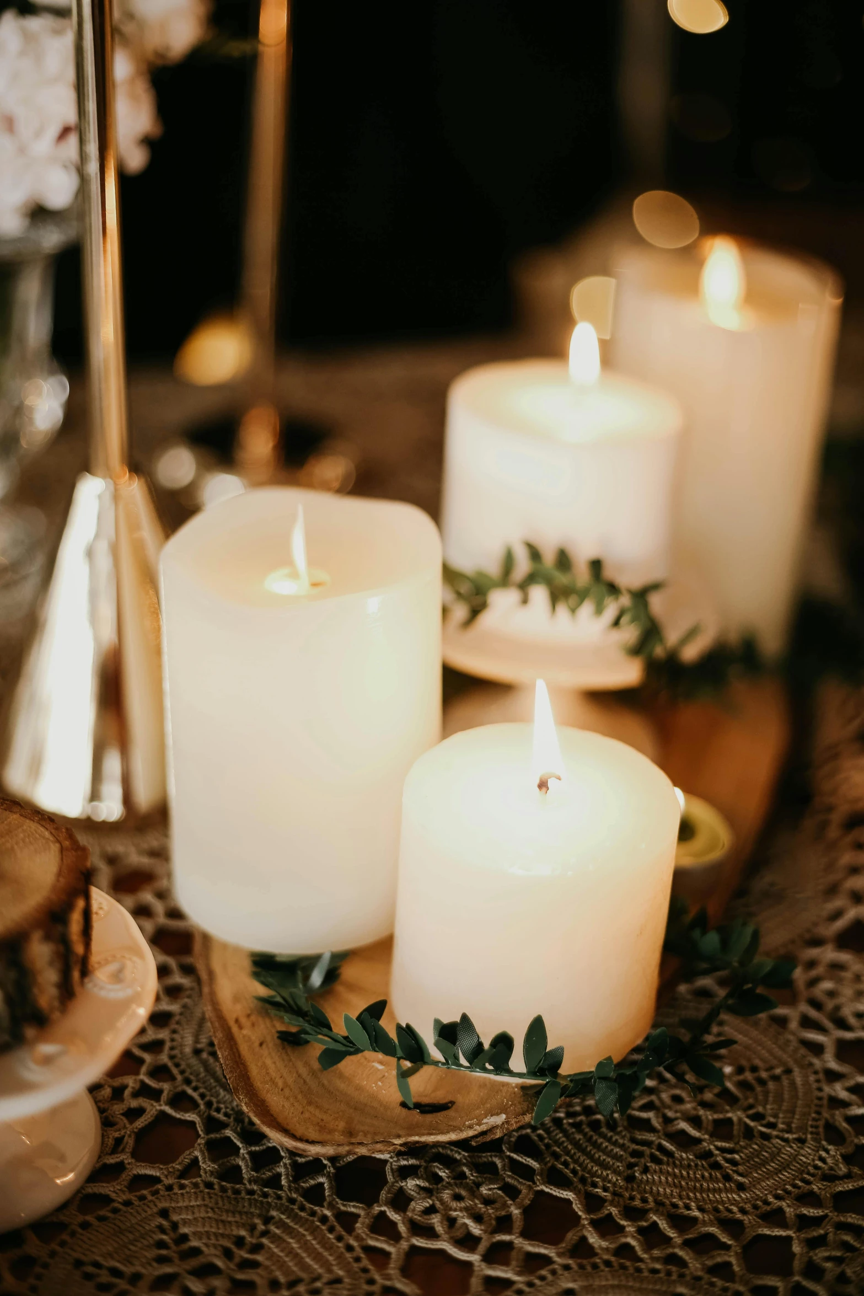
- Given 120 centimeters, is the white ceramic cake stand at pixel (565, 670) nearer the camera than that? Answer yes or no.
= yes
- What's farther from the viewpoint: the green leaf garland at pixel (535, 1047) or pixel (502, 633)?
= pixel (502, 633)
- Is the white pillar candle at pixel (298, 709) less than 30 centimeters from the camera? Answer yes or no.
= no
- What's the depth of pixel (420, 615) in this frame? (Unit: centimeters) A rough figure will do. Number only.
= 56
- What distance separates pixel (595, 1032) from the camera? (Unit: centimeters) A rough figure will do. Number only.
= 53
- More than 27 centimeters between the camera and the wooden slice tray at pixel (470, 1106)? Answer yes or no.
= yes
